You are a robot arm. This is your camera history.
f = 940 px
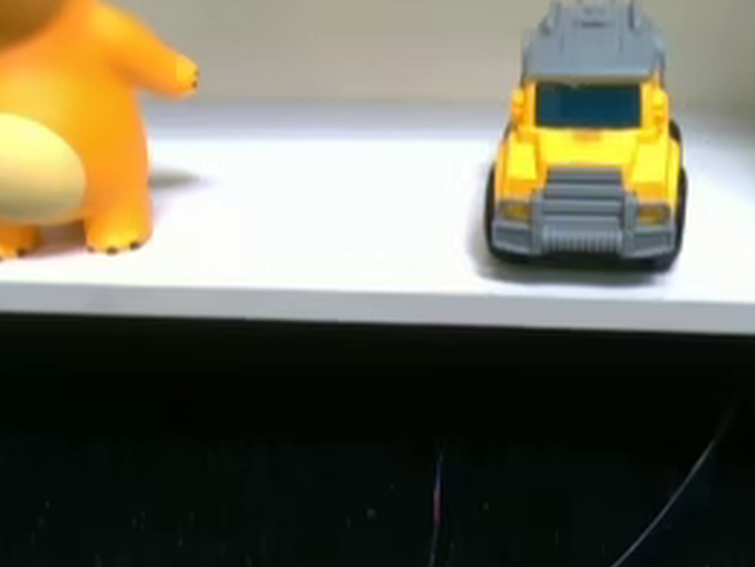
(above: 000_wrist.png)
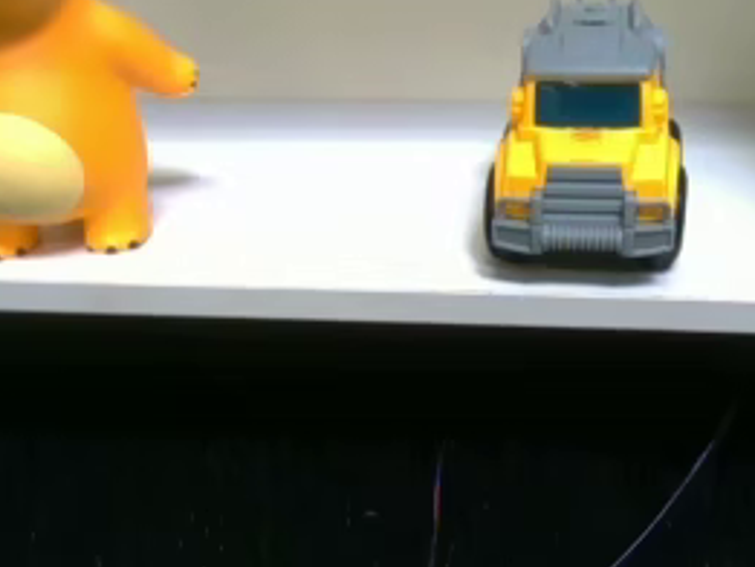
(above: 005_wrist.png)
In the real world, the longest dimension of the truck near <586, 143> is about 82 mm.
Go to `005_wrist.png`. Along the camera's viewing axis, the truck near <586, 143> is 282 mm out.
